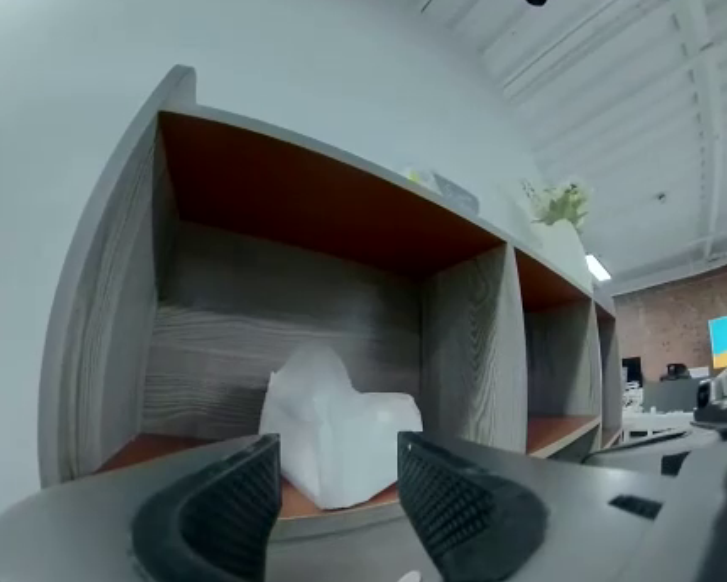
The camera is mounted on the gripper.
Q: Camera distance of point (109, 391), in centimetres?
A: Point (109, 391) sits about 9.8 cm away.
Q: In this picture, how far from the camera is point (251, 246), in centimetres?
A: Close to 23.8 cm.
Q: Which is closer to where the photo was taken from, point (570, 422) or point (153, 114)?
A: Point (153, 114), I think.
